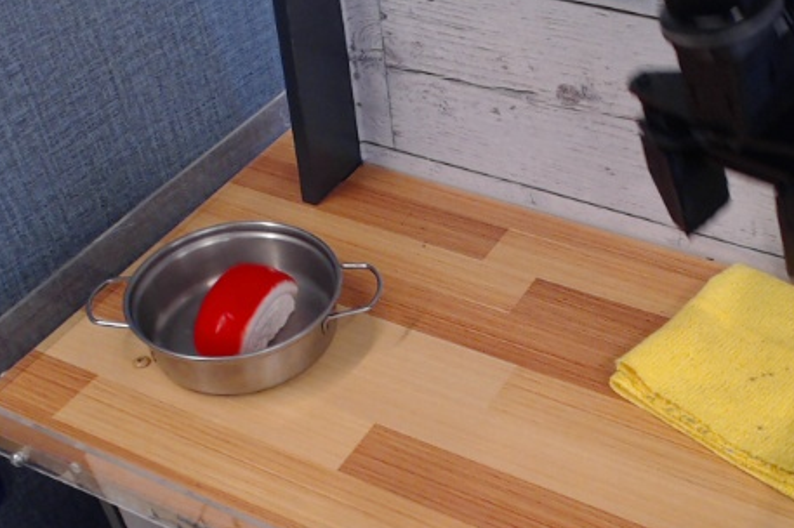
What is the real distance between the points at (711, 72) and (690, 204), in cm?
8.3
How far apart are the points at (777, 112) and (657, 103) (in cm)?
4.8
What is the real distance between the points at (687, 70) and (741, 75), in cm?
2.3
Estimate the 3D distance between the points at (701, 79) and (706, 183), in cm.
7.5
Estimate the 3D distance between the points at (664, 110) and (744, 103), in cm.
5.6
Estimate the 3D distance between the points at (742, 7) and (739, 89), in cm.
3.0
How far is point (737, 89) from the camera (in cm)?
35.5
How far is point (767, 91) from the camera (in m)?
0.36
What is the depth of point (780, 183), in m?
0.39
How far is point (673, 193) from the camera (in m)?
0.43
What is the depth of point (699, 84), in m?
0.37
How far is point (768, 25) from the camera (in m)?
0.34
